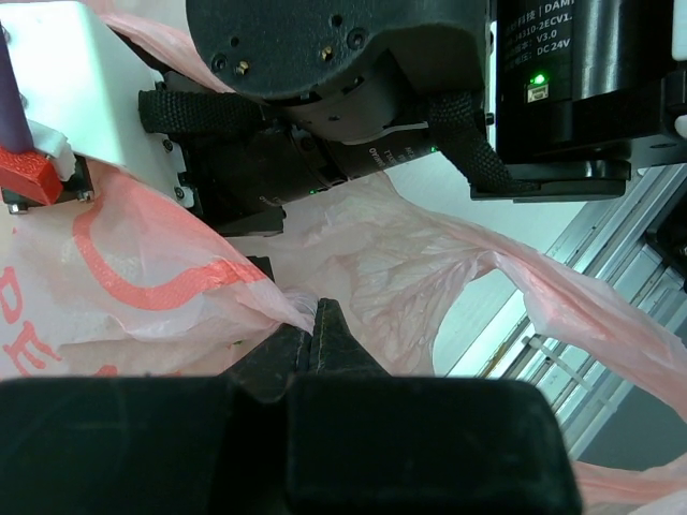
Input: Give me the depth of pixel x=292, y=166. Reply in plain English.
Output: Pixel x=292, y=166 has a depth from the camera of 17.6 cm.
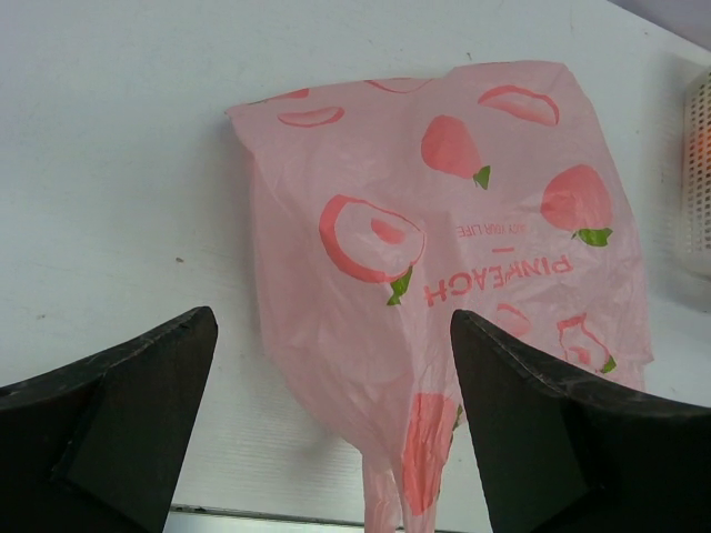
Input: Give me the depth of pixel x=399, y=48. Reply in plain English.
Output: Pixel x=399, y=48 has a depth from the camera of 49.7 cm.
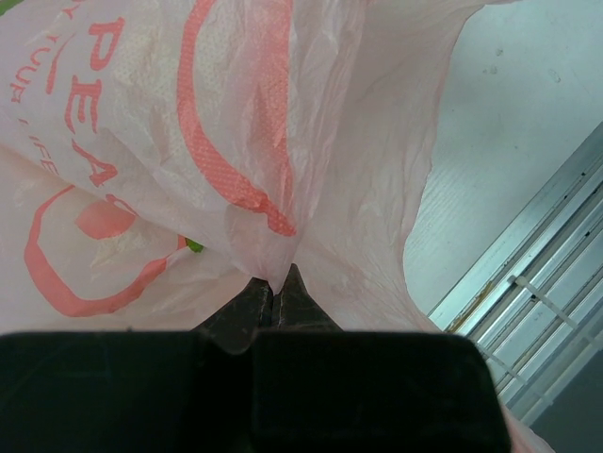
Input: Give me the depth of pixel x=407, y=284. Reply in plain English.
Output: Pixel x=407, y=284 has a depth from the camera of 31.8 cm.
